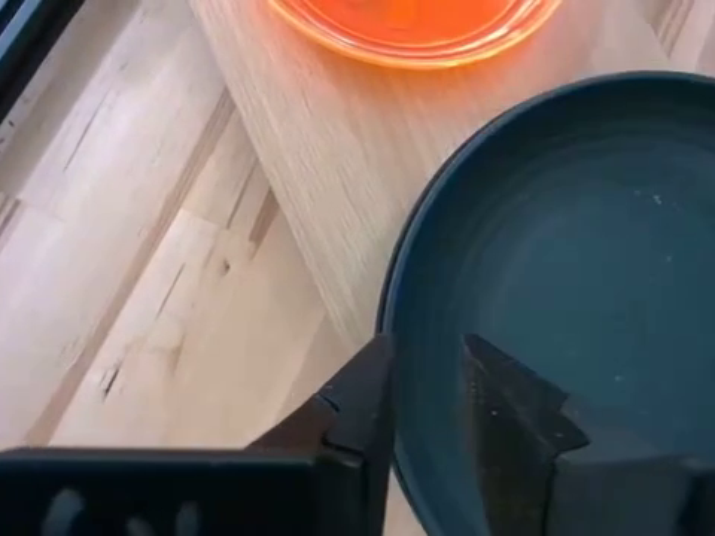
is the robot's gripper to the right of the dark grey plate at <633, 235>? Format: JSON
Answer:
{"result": false}
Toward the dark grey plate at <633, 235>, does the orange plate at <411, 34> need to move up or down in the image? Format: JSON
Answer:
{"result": "down"}
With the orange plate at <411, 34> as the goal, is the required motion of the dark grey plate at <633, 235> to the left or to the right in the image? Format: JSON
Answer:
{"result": "left"}
